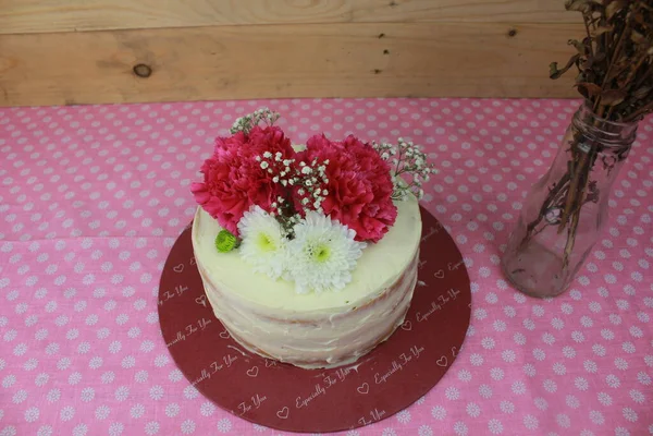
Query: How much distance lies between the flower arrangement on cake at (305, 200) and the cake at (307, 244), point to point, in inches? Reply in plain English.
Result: Estimated: 1.3in.
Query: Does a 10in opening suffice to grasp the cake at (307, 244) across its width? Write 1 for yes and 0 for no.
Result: 1
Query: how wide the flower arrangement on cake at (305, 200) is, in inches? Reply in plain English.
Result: Around 6.1in, I'd say.
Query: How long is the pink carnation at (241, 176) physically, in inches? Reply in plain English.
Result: It's 2.9in long.
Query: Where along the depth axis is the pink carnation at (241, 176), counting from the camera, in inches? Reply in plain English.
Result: Depth: 20.1in.
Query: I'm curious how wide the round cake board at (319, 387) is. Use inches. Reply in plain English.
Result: That'd be about 8.8in.
